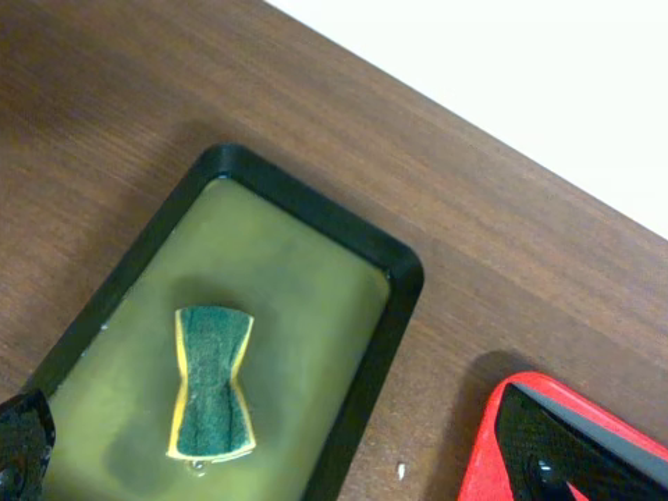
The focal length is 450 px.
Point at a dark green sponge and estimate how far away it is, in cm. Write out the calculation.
Position in the image: (213, 437)
Opposite edges: (210, 459), (219, 308)
Span in the image = √((219 - 210)² + (459 - 308)²) = 151 px
True span ≈ 9.2 cm
Depth = focal length · true span / span in the image = 450 · 9.2 / 151 = 27.4 cm
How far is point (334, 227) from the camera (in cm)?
36.3
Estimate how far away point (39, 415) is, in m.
0.09
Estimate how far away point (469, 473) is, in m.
0.33
